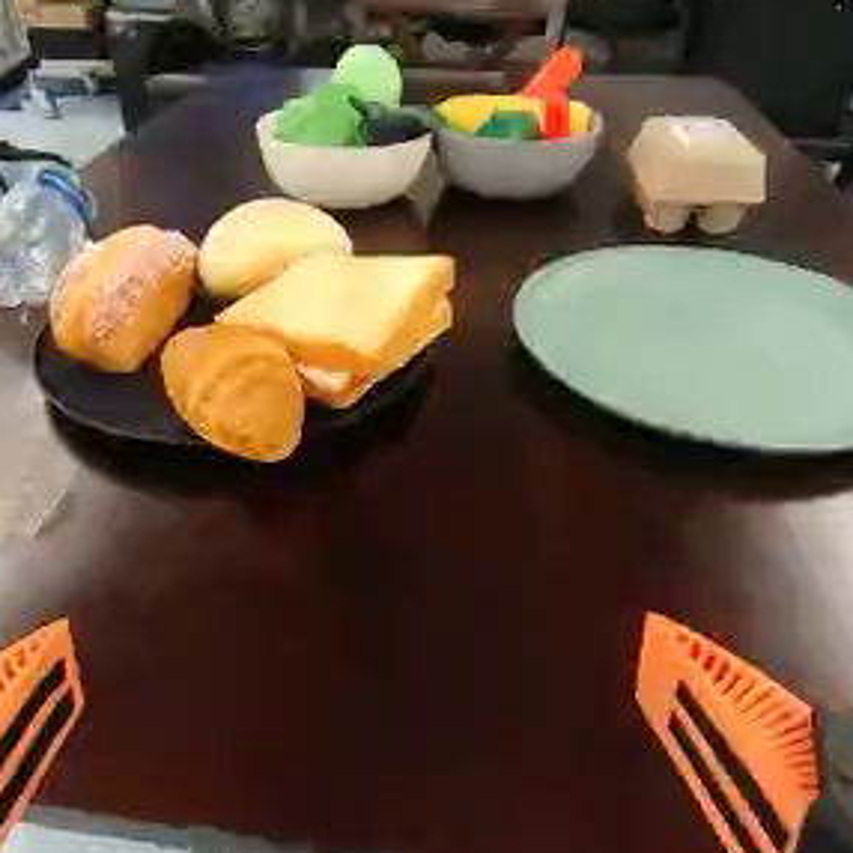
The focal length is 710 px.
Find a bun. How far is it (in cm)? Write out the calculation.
Location: (266, 243)
Opposite edges: (198, 269), (327, 215)
Span in pixels = √((327 − 198)² + (269 − 215)²) = 140 px
Actual span ≈ 10.1 cm
Distance from the camera = focal length × actual span ÷ span in pixels = 710 × 10.1 ÷ 140 = 51.2 cm
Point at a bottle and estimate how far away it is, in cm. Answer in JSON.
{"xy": [31, 237], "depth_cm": 49.3}
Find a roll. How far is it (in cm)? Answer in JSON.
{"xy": [123, 293], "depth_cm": 42.7}
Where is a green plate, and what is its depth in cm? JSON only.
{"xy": [732, 347], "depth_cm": 45.0}
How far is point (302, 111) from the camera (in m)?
0.622
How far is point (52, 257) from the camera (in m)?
0.503
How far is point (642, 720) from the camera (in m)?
0.261
